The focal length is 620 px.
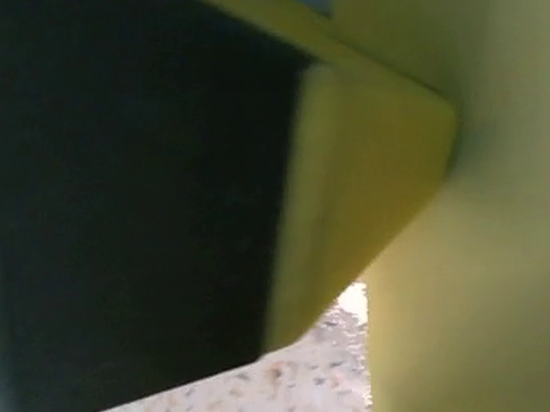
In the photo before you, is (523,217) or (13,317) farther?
(523,217)

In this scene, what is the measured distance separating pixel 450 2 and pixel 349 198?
42 mm

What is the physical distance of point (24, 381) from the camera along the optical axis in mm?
68

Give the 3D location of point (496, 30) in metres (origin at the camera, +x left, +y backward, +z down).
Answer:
(-0.031, -0.091, -0.024)

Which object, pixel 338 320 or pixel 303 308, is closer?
pixel 303 308

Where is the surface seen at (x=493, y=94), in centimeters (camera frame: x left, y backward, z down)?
(-3.1, -9.1, -1.6)

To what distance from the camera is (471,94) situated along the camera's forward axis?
0.09 metres

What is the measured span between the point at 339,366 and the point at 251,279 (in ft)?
0.17

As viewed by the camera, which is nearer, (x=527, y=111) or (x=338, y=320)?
(x=527, y=111)

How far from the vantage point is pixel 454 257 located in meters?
0.10

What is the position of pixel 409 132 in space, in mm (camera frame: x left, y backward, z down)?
(-16, -76, -9)

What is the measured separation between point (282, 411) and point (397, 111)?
7.3 cm

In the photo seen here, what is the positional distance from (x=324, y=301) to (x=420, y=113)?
0.03 meters

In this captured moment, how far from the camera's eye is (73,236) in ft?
0.20

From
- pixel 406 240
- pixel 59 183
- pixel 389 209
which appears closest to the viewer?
pixel 59 183

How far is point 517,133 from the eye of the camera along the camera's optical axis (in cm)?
9.0

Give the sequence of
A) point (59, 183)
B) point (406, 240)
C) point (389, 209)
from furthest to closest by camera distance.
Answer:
point (406, 240)
point (389, 209)
point (59, 183)

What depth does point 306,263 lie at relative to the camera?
0.07m

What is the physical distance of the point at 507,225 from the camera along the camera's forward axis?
0.299 ft

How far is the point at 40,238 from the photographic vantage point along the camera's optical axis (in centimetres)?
6.0

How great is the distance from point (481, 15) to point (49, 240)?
6.8 cm

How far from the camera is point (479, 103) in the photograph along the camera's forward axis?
9.3cm

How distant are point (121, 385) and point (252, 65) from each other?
0.133 ft
